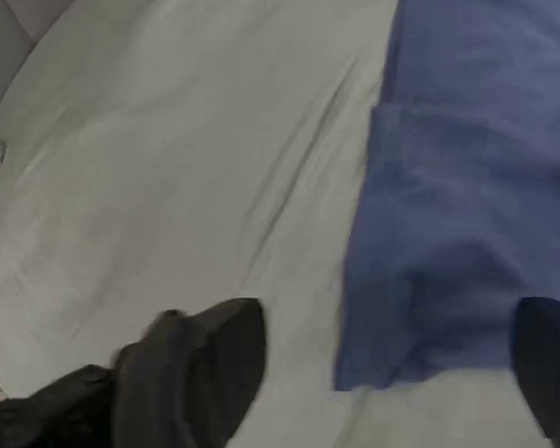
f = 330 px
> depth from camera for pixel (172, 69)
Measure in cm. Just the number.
22.9
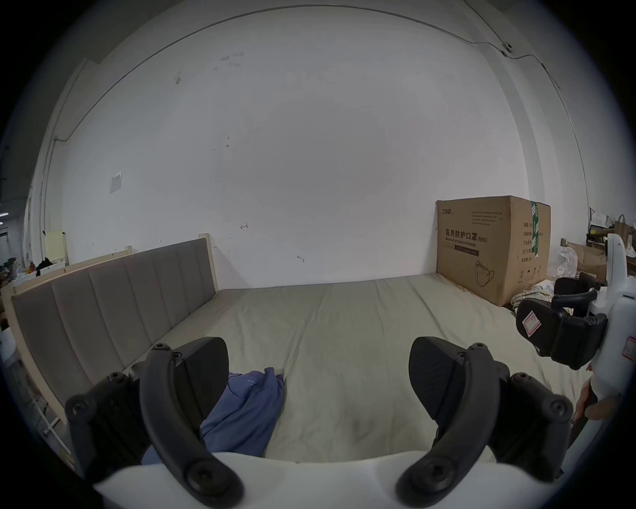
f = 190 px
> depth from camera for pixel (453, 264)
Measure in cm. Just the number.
95.9
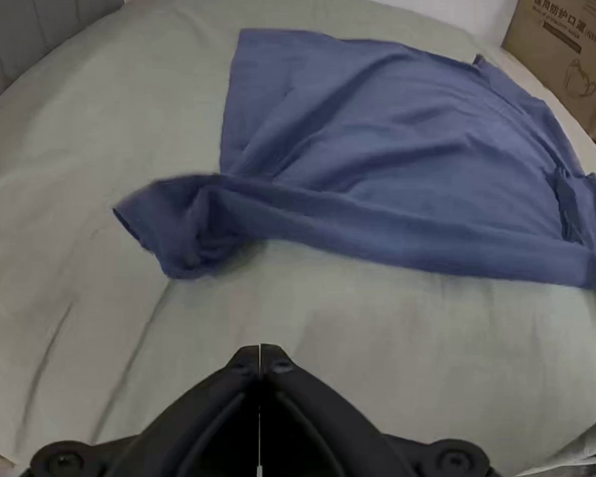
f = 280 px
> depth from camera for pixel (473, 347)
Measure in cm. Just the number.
16.2
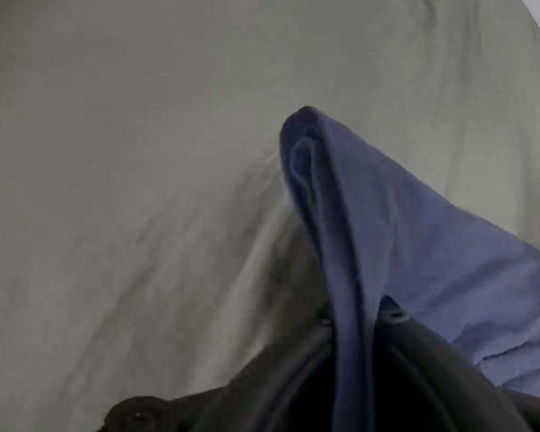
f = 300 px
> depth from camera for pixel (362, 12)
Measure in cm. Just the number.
19.1
